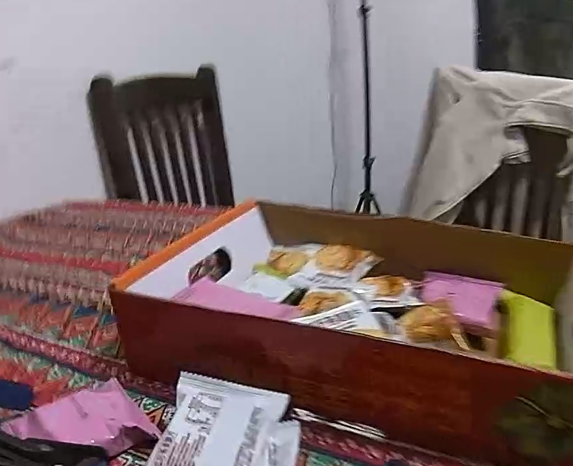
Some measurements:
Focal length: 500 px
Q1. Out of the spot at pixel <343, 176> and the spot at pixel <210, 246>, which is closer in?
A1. the spot at pixel <210, 246>

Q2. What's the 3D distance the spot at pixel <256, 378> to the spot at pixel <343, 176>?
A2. approx. 160.9 centimetres

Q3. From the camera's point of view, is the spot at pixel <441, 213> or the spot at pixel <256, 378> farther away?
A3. the spot at pixel <441, 213>

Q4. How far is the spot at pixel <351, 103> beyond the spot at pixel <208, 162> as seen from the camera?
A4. approx. 53.6 centimetres

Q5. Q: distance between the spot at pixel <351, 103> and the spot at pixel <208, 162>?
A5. approx. 74.3 centimetres

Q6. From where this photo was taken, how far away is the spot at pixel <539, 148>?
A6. approx. 107.3 centimetres

